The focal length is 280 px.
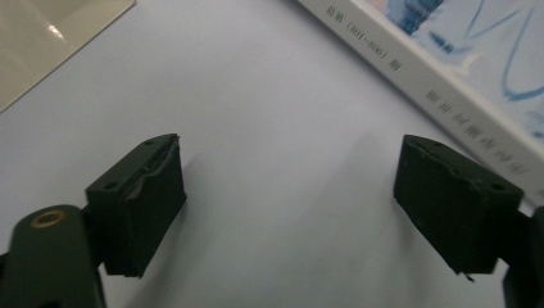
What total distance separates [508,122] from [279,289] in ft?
0.322

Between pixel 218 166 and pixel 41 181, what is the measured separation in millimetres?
66

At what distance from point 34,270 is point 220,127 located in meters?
0.075

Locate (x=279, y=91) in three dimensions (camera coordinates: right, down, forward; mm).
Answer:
(3, -27, 119)

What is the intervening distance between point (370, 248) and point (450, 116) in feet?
0.197

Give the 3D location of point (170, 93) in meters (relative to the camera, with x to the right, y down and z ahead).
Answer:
(-0.043, -0.026, 0.118)

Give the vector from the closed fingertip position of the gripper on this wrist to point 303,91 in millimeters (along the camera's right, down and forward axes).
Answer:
(4, -29, 8)

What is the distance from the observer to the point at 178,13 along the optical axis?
0.134m

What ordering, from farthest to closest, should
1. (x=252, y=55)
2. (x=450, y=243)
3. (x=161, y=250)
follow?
(x=252, y=55) → (x=161, y=250) → (x=450, y=243)

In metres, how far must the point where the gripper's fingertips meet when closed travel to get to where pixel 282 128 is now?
0.013

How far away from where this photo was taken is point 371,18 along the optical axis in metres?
0.107

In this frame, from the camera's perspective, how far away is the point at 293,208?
3.98 inches

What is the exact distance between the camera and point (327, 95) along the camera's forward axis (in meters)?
0.119

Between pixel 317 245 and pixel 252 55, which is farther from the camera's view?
pixel 252 55

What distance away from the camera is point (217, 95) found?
0.387ft

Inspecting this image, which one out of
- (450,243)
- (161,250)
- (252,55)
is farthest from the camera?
(252,55)

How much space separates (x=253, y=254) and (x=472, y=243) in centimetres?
6.3

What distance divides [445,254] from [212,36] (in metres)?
0.123

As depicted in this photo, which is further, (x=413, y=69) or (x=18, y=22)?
(x=18, y=22)

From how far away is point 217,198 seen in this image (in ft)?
0.334

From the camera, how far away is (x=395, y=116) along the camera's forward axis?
11.6 centimetres

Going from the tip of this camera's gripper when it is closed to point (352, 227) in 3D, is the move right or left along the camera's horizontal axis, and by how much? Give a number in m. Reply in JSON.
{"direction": "right", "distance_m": 0.019}

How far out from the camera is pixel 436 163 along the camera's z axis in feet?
0.240

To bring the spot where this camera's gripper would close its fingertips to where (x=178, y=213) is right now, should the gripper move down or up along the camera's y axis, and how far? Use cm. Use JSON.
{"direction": "down", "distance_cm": 2.0}

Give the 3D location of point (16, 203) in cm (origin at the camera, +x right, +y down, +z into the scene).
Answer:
(-9.2, 1.8, 10.0)

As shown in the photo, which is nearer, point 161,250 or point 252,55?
point 161,250

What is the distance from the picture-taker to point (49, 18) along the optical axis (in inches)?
5.12
